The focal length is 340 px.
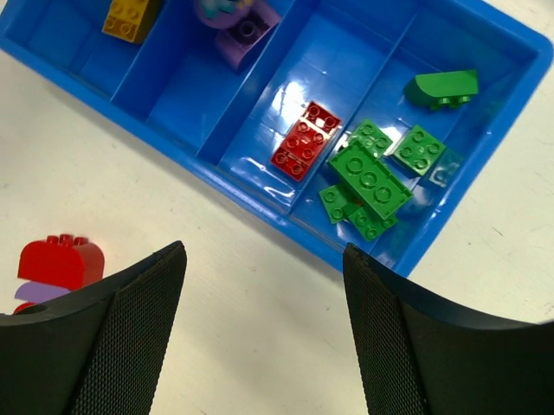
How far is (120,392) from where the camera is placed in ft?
0.30

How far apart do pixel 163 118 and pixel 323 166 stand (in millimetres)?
158

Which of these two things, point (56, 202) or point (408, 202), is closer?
point (408, 202)

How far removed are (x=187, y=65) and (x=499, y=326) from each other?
32.6 cm

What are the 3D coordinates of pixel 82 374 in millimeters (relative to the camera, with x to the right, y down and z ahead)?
(-42, 35, 73)

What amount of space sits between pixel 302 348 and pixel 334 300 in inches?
2.18

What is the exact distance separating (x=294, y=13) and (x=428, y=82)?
12.3cm

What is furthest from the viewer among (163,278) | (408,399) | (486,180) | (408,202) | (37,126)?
(37,126)

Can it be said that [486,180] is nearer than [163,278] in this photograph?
No

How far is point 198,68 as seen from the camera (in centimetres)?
31.5

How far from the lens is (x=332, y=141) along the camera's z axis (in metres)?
0.29

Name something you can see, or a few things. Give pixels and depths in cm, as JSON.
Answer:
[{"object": "red brick", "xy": [305, 138], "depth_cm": 29.1}]

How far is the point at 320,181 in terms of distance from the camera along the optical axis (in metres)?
0.30

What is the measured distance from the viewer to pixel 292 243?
0.32 metres

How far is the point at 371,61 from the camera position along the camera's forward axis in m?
0.30

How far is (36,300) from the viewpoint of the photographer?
12.09 inches

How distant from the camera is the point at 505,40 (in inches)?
8.59

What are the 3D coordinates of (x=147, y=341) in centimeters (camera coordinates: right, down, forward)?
(-4.2, 4.2, 10.9)
